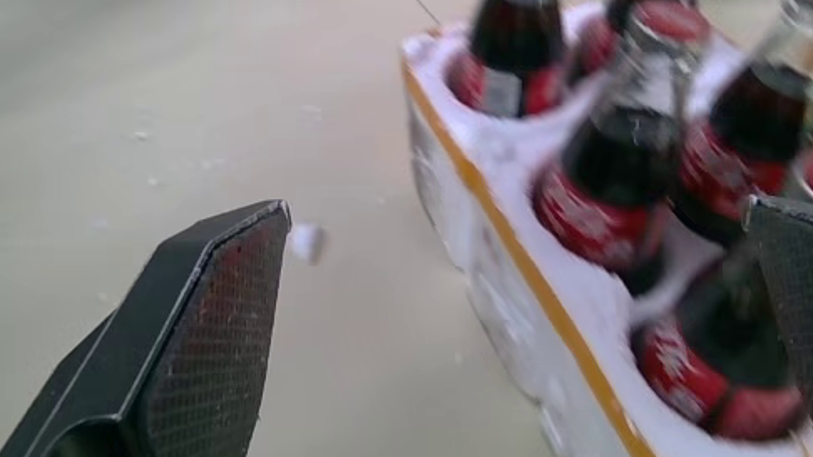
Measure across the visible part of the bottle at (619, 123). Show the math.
Physical span ~ 9.7 cm
Edge pixels: (592, 260), (643, 2)
Span in the image = sqrt((643 - 592)**2 + (260 - 2)**2) = 263 px
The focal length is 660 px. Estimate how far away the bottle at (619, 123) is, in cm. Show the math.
Distance from the camera = focal length * physical span / span in the image = 660 * 9.7 / 263 = 24.3 cm
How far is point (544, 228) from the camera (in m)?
0.263
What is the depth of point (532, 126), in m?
0.306
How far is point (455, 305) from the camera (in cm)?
35.0
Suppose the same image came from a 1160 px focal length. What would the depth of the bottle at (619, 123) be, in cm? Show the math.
Distance from the camera = focal length * physical span / span in the image = 1160 * 9.7 / 263 = 42.8 cm
